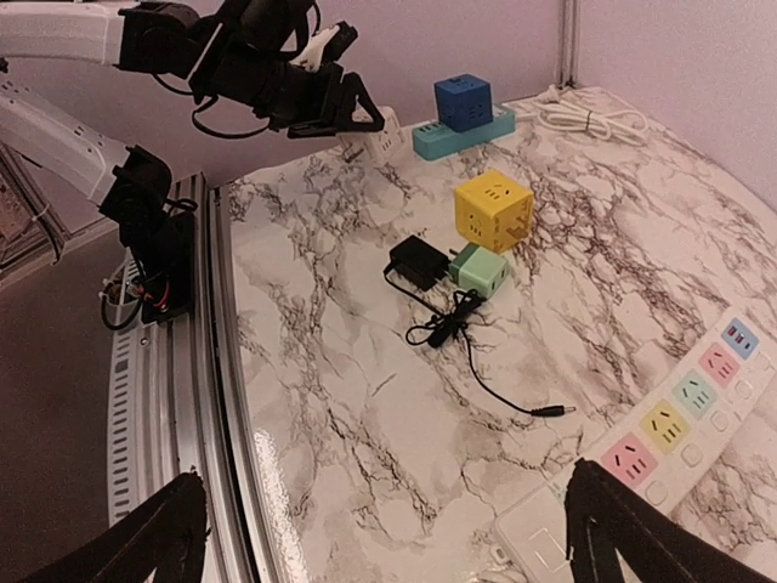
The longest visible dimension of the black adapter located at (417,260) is 55 mm.
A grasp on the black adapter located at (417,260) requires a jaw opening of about 40 mm.
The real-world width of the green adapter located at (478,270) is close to 48 mm.
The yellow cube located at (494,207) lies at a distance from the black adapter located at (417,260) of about 91 mm.
